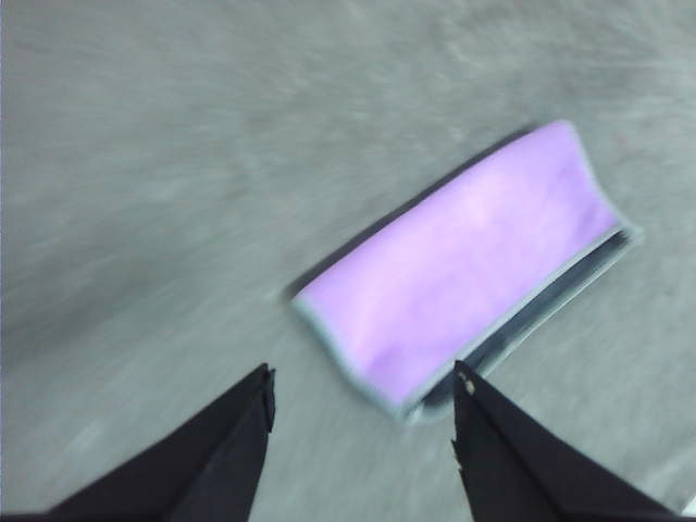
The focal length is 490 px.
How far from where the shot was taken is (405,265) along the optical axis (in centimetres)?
32.4

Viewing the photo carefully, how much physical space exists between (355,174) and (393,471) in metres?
0.197

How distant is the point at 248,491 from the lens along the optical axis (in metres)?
0.103

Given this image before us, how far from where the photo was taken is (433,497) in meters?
0.318

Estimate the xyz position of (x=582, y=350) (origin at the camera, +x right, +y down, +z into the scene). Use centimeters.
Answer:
(16.7, 6.9, 37.7)

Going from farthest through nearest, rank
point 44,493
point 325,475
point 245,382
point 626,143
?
1. point 626,143
2. point 325,475
3. point 44,493
4. point 245,382

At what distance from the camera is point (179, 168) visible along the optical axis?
306mm

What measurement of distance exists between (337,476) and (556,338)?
7.46 inches

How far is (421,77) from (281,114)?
0.375 feet

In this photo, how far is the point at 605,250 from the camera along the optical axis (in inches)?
15.09

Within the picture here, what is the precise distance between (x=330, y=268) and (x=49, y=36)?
218 mm

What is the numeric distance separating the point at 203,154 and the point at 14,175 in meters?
0.102

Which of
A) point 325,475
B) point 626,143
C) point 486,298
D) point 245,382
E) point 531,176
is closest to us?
point 245,382

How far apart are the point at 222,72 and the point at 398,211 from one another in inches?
5.87

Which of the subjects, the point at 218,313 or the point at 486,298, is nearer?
the point at 218,313

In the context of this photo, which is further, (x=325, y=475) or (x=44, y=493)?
(x=325, y=475)

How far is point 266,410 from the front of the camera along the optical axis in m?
0.111

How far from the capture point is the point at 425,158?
36.3 cm

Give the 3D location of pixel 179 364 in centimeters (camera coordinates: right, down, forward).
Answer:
(-10.5, 6.0, 28.5)

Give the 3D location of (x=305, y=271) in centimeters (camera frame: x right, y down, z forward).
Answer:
(-3.7, 0.7, 31.8)

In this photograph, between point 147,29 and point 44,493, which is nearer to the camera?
point 44,493

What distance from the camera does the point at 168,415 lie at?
0.279 meters

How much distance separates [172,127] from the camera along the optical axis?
309 millimetres
